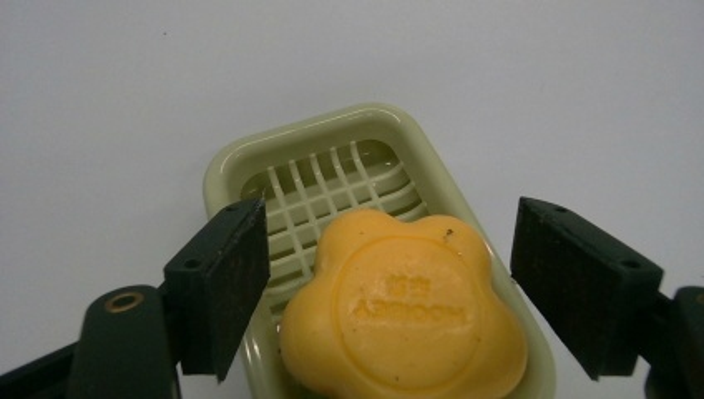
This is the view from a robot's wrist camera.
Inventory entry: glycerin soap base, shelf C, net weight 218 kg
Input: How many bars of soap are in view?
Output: Just one.
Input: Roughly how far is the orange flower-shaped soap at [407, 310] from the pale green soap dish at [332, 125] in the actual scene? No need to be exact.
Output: around 79 millimetres
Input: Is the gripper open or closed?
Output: It is open.
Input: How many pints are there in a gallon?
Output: Eight pints.
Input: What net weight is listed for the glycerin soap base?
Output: The listed net weight is 218 kg.
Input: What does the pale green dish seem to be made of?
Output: Plastic.
